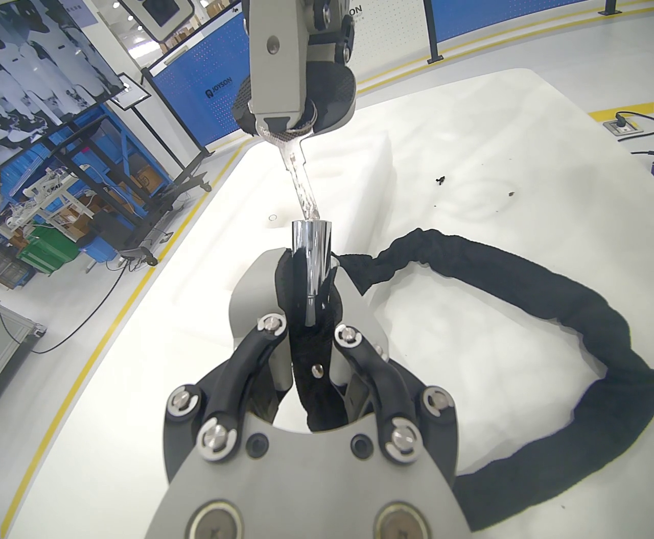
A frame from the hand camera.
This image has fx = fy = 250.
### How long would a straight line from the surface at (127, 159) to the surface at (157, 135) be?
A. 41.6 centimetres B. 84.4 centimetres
A.

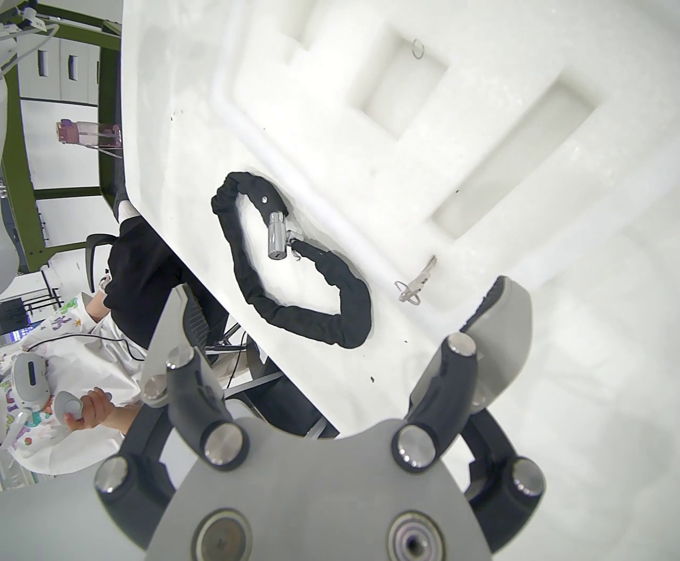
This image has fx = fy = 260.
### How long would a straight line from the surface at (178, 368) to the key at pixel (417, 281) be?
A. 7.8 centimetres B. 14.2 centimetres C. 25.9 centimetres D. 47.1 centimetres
B.

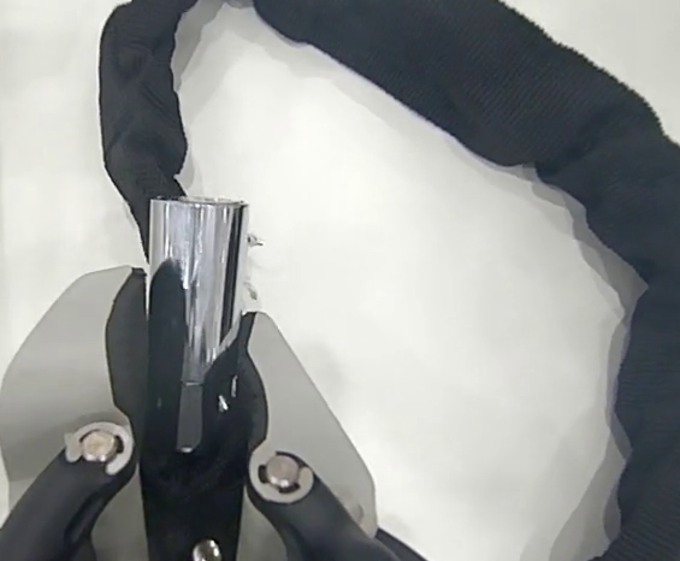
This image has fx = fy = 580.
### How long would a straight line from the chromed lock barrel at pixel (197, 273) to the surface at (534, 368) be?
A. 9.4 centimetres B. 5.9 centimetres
A.

